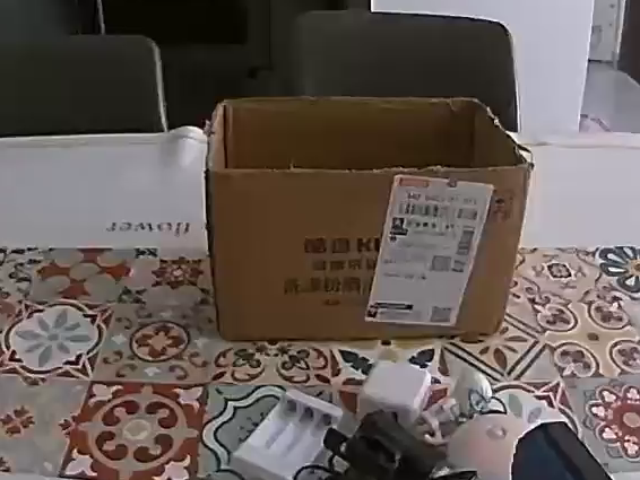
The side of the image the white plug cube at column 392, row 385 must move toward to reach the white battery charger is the left.
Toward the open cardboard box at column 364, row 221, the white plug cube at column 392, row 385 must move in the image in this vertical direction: up.
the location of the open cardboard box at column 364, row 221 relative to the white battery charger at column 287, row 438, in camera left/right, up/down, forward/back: 5.5 cm right, 14.8 cm up and 2.4 cm forward
